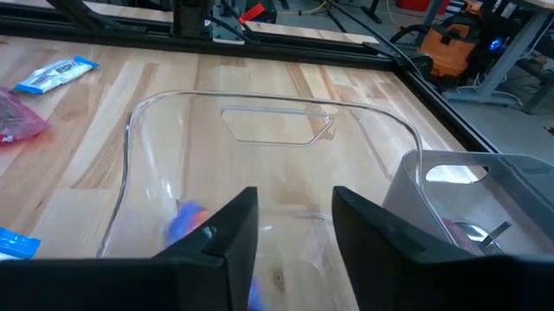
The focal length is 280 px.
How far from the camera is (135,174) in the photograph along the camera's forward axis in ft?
0.81

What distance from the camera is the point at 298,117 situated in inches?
14.10

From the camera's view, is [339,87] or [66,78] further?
[339,87]

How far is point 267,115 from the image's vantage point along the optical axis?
0.35 m

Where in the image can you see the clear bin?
(259,164)

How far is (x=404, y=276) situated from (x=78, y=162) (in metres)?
0.28

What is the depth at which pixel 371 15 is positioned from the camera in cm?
377.2

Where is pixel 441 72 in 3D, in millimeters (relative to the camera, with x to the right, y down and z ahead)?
(1509, -741, 2552)

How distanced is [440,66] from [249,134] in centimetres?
278.0

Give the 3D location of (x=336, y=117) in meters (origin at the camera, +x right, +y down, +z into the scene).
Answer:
(0.080, -0.048, 0.373)

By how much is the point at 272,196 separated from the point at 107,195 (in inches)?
5.37

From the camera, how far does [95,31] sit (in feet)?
1.33

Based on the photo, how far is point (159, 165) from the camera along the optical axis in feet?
0.85

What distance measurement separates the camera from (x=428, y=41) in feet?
8.36

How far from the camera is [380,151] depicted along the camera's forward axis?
0.33 meters

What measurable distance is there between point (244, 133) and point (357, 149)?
0.430 ft

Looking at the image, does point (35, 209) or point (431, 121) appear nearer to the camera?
point (35, 209)
